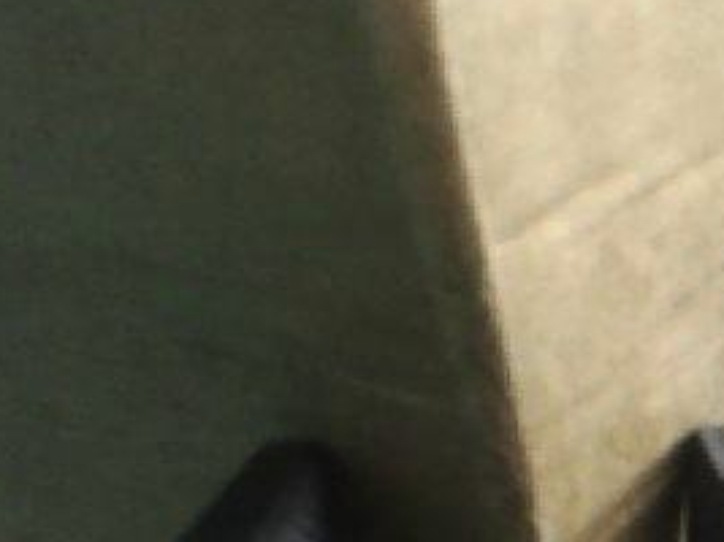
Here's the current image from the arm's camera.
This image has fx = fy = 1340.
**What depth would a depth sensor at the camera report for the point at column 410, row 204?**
Around 3.7 in

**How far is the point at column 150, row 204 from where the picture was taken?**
Around 4.6 in

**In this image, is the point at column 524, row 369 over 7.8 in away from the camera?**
No

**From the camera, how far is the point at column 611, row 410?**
Around 4.4 in

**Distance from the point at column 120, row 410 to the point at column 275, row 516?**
Around 1.5 in

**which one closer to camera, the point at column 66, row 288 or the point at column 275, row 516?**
The point at column 275, row 516

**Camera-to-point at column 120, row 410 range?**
Around 5.4 in

